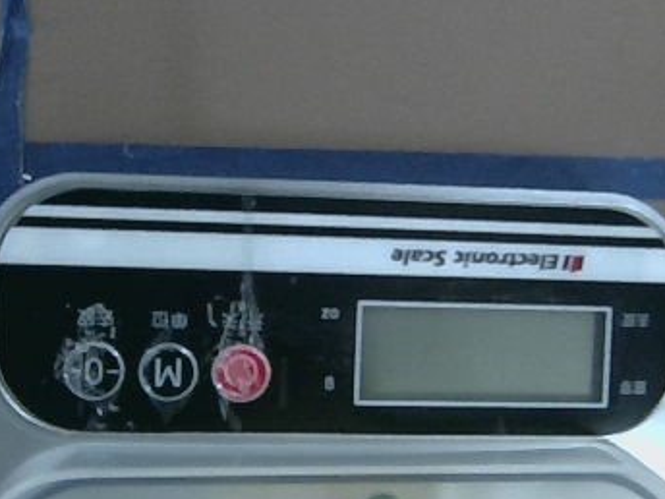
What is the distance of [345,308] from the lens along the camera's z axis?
20.4 centimetres

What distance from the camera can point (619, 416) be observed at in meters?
0.21

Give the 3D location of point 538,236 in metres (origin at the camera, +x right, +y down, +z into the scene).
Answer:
(0.047, -0.003, 0.206)

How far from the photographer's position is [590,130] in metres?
0.23

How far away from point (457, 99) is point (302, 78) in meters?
0.04

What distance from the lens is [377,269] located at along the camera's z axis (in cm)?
20.4

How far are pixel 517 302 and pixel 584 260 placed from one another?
0.061 ft

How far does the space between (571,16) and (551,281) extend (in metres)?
0.07

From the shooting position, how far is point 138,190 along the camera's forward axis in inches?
7.80

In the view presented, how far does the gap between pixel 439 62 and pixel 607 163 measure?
0.05m

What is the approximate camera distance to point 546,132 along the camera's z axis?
225mm

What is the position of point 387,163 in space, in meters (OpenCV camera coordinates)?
(0.014, -0.021, 0.222)

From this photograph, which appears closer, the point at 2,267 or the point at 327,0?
the point at 2,267

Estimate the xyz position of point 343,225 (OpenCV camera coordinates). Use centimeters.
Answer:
(0.2, -0.5, 20.4)

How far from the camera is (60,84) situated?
0.21 meters

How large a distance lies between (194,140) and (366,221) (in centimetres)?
4.7

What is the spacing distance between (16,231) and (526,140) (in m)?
0.12

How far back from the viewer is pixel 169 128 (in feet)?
0.71

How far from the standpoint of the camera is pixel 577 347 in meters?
0.21
